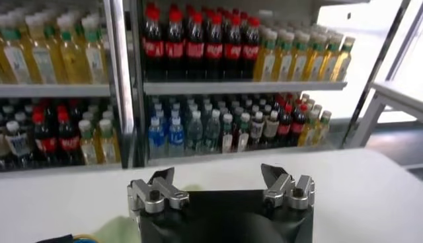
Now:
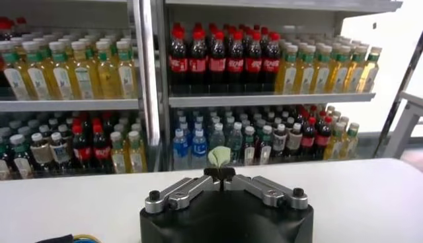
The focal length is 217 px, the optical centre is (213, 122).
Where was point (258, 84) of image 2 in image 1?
[237, 71]
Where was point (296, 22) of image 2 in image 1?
[274, 8]
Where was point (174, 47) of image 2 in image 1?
[149, 28]
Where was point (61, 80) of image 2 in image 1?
[15, 62]
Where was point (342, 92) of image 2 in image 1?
[316, 80]
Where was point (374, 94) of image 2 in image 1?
[346, 83]
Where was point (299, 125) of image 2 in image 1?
[276, 112]
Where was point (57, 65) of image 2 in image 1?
[9, 43]
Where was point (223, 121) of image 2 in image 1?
[201, 108]
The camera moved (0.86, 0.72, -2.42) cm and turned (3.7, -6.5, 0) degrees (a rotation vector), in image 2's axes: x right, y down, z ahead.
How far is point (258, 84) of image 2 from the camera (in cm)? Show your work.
Match in image 1: (237, 71)
Lens distortion: small
Corrected for the turn = (237, 71) rotated by (-3.7, 6.5, 0) degrees = (262, 85)
Shift in x = 262 - 258 = 4 px, too small to triangulate
Depth by eye ~ 86.8 cm
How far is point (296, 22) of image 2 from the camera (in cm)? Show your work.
Match in image 1: (274, 8)
Lens distortion: small
Corrected for the turn = (274, 8) rotated by (-3.7, 6.5, 0) degrees = (299, 21)
Shift in x = 299 - 296 = 3 px, too small to triangulate
Depth by eye ~ 112.3 cm
